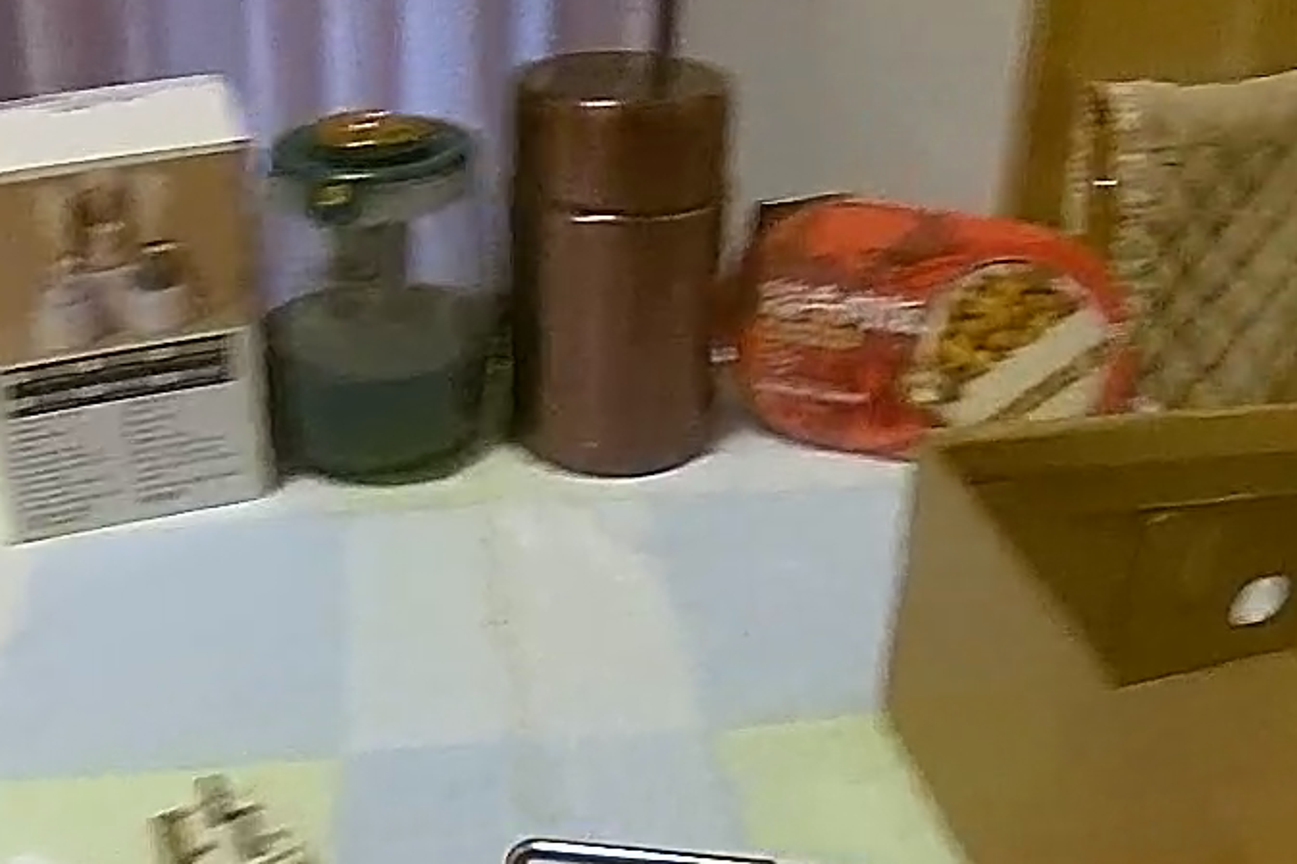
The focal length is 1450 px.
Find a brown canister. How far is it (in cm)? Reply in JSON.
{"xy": [618, 258], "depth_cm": 67.3}
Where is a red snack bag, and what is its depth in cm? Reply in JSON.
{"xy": [936, 316], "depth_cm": 73.4}
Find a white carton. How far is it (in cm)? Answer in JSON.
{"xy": [118, 297], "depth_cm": 59.0}
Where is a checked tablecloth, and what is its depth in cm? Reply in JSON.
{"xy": [137, 643], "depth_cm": 57.9}
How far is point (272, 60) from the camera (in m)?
1.409
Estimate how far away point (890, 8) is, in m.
0.962
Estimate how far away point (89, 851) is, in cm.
47.9
